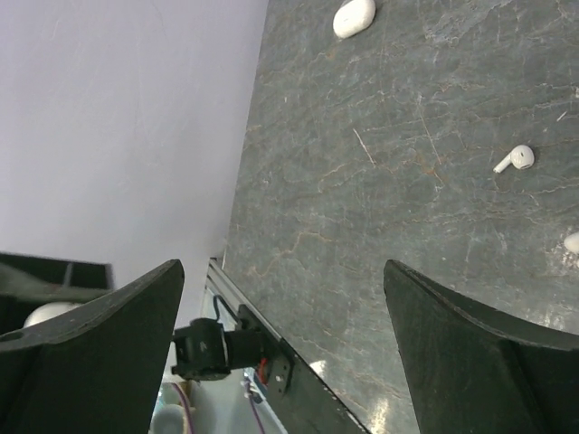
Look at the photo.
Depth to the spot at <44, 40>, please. ~606 mm
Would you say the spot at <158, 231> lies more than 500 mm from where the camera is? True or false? true
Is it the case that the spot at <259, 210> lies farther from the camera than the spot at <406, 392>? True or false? true
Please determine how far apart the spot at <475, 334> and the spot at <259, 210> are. ~600 mm
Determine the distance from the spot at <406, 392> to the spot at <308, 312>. ~184 mm
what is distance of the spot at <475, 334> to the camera ~77 mm
